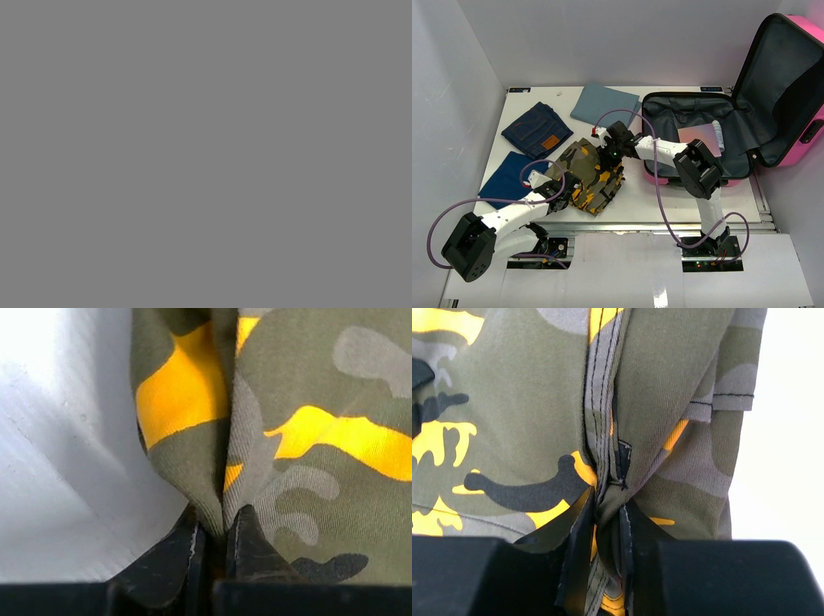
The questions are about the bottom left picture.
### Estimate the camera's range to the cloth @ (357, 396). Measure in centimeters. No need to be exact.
Roughly 15 cm.

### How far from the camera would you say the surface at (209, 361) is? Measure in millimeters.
120 mm or so.

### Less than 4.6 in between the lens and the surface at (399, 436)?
no

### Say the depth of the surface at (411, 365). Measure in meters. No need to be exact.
Somewhere near 0.15 m.

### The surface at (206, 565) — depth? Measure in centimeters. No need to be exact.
The surface at (206, 565) sits about 10 cm away.

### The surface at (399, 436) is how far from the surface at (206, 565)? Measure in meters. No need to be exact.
Roughly 0.09 m in a straight line.

